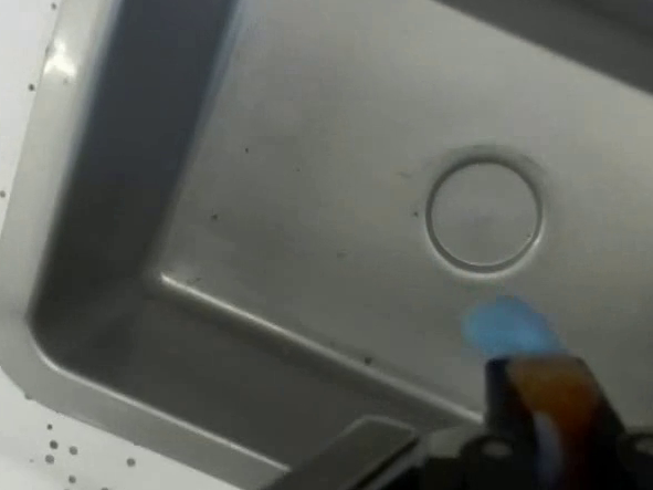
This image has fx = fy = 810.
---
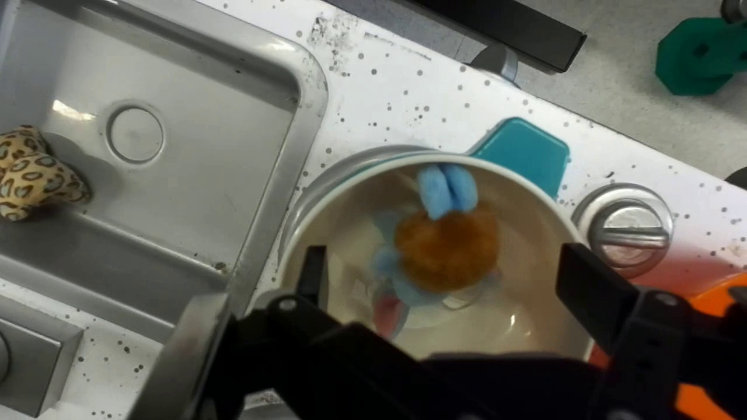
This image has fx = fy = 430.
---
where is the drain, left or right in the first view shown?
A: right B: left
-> A
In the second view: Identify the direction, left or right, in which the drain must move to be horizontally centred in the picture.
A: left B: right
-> B
